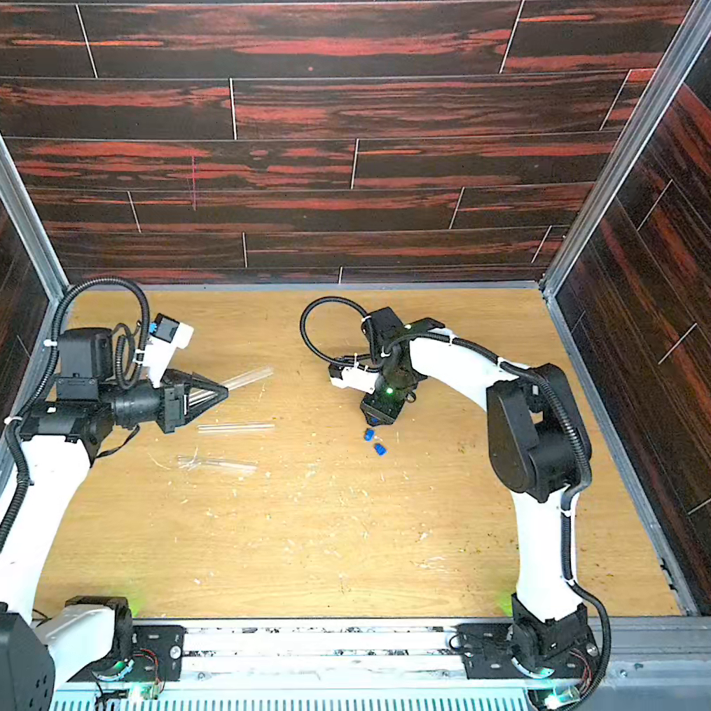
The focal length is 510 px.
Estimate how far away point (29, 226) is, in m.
1.081
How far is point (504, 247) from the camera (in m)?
1.164
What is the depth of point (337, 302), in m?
0.882
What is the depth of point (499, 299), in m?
1.196
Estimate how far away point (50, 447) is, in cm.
52.6
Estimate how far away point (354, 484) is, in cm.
91.5
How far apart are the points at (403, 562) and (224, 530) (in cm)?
29.7
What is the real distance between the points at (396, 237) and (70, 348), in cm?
76.1
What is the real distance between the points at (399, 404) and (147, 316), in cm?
47.3
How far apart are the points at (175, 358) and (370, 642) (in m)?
0.525
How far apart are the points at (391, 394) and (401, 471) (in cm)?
16.2
